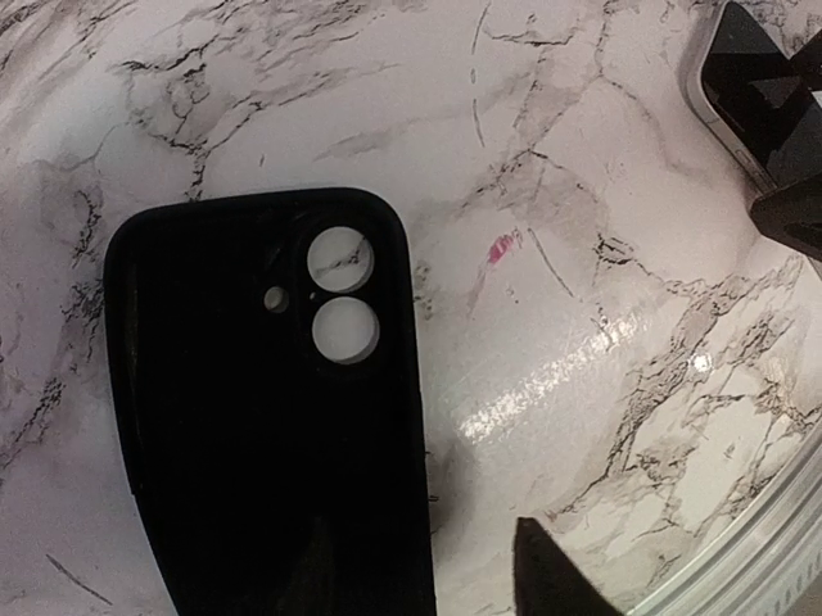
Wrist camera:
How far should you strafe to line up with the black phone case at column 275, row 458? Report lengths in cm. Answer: Best guess: 3.8 centimetres left.
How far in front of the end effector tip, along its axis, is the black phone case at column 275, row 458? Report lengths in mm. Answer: Roughly 15 millimetres ahead of the tips.
